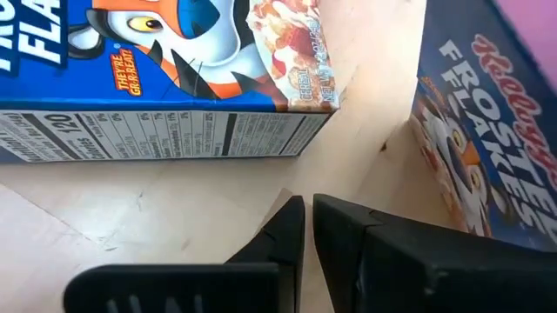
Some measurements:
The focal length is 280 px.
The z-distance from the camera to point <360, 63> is 17 cm.
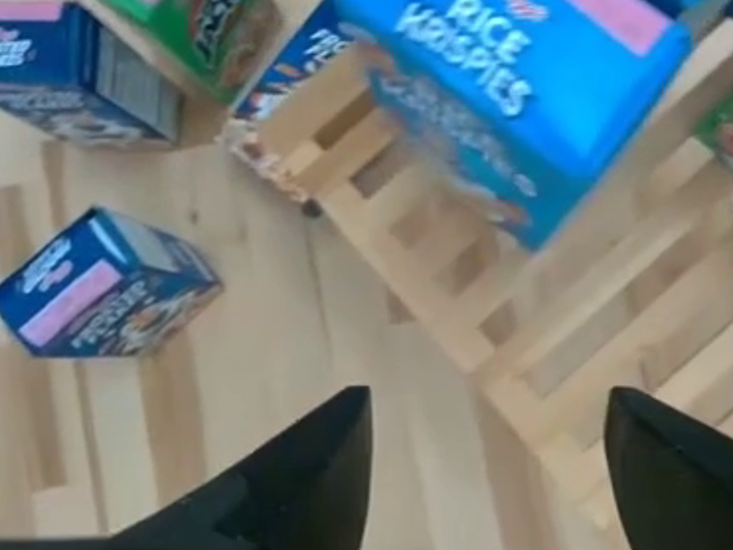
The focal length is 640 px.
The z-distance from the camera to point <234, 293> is 44 cm.
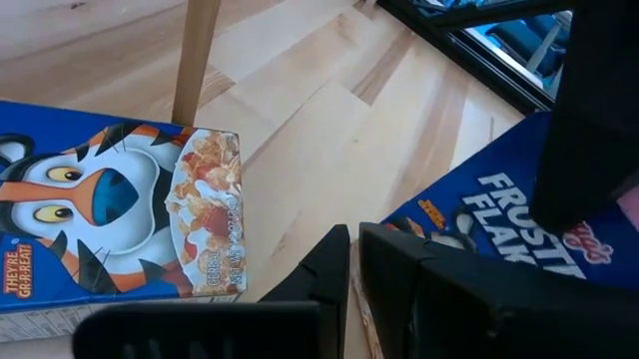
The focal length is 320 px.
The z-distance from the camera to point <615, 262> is 10 cm.
